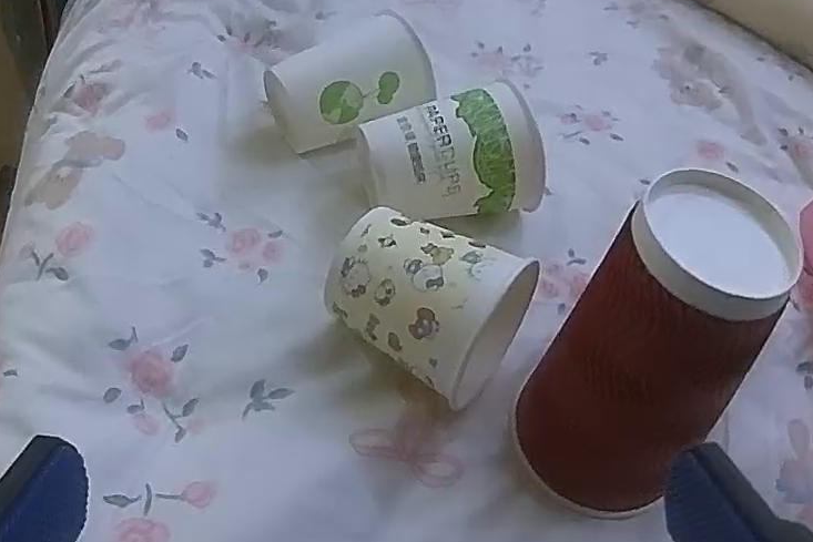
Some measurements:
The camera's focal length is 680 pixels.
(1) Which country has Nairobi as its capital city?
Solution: Nairobi is the capital of Kenya.
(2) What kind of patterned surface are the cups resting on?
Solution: A white floral cloth
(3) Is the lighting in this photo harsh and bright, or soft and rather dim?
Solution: The lighting is soft and rather dim.
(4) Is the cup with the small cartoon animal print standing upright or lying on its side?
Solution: It is lying on its side.
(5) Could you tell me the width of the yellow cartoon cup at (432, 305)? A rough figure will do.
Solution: My estimate is 0.06m.
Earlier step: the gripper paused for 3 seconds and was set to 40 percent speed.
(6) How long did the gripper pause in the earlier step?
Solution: 3 seconds
